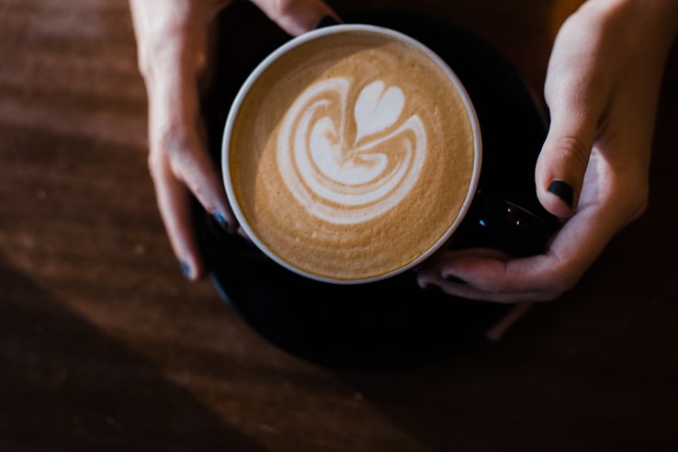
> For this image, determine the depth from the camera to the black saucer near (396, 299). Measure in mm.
About 384 millimeters.
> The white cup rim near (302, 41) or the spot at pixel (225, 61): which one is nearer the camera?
The white cup rim near (302, 41).
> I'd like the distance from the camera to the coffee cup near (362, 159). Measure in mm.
About 338 millimeters.
